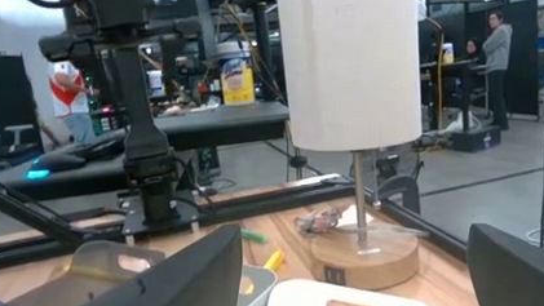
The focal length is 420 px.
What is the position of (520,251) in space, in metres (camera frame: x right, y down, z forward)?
(0.052, 0.020, 0.081)

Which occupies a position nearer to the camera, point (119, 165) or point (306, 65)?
point (306, 65)

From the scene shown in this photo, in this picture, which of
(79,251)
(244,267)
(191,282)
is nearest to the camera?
(191,282)

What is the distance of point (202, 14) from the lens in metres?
1.108

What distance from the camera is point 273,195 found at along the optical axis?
85.6 centimetres

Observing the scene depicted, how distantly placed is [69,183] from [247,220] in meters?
0.527

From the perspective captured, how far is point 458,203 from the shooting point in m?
3.130

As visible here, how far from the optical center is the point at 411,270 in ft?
1.597

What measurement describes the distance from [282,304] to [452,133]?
4.952 metres

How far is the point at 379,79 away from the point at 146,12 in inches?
11.46

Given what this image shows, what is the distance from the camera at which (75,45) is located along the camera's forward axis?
0.514 metres

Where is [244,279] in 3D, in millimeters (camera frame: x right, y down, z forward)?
(-26, 124, 409)

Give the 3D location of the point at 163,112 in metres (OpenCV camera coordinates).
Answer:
(-0.347, -0.128, 1.409)

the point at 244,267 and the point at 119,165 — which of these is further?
the point at 119,165

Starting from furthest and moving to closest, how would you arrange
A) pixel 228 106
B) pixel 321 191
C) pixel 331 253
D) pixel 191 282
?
pixel 228 106, pixel 321 191, pixel 331 253, pixel 191 282

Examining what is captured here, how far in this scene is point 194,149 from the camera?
1.067m

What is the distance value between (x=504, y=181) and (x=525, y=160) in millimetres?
730

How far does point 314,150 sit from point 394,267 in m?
0.171

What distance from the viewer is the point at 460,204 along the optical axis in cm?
309.1

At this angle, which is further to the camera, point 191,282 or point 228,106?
point 228,106

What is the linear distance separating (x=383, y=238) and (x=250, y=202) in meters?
0.360

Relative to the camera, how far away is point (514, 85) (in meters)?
4.475

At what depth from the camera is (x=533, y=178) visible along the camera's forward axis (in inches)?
133.87
